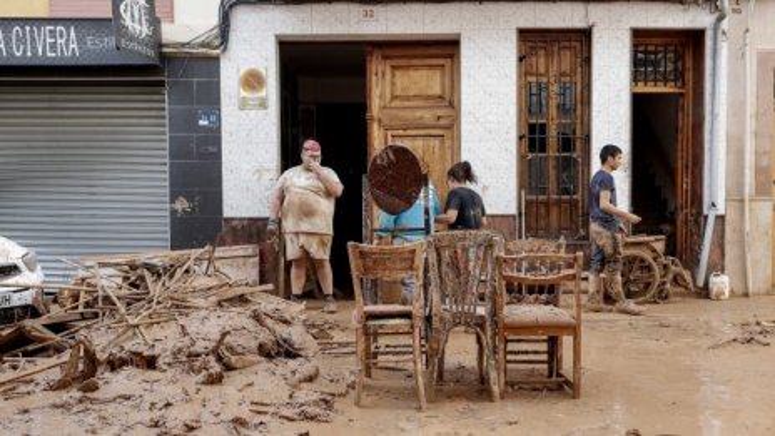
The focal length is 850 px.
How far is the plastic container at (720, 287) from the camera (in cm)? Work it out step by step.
Endpoints: (718, 272), (718, 300)
Real size ≈ 35.3 cm
Size in the image = 300 − 272 = 28 px
Depth = focal length × real size / size in the image = 850 × 35.3 / 28 = 1071.6 cm
